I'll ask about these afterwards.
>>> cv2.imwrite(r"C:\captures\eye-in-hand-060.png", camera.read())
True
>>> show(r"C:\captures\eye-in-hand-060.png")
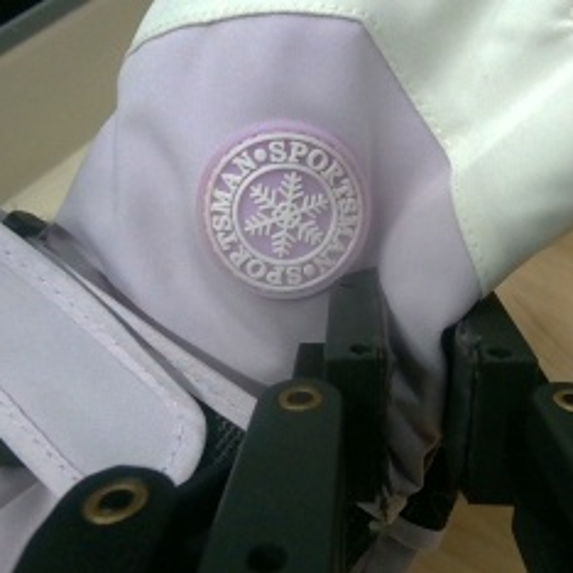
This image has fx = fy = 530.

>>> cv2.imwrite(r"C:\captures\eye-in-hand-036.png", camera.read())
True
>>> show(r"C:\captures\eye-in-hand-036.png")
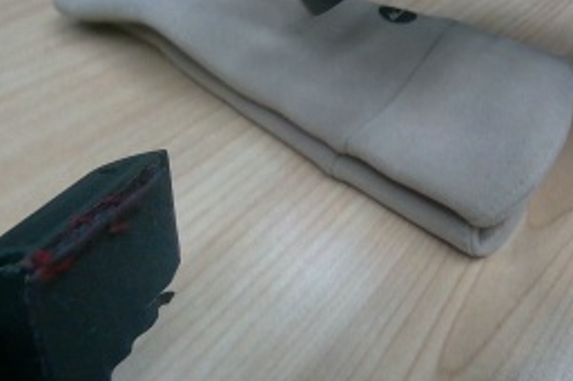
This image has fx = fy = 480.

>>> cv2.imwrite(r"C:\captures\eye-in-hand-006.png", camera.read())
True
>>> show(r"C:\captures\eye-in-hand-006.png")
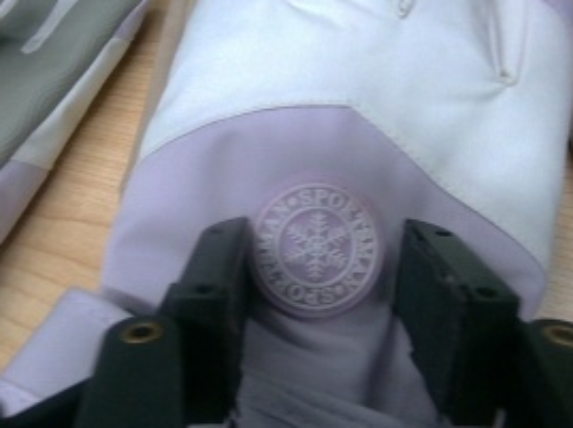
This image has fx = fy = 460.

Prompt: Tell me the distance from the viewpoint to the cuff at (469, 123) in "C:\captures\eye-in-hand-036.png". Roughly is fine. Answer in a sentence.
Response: Relative to the camera, the cuff at (469, 123) in "C:\captures\eye-in-hand-036.png" sits at a depth of 16 cm.

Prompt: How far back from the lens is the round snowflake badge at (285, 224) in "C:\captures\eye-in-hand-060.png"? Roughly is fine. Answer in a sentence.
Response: From the lens, the round snowflake badge at (285, 224) in "C:\captures\eye-in-hand-060.png" is about 9 cm away.

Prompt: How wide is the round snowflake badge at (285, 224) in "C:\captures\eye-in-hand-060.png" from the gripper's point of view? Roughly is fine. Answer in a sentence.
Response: A grasp on the round snowflake badge at (285, 224) in "C:\captures\eye-in-hand-060.png" requires a jaw opening of about 3 cm.

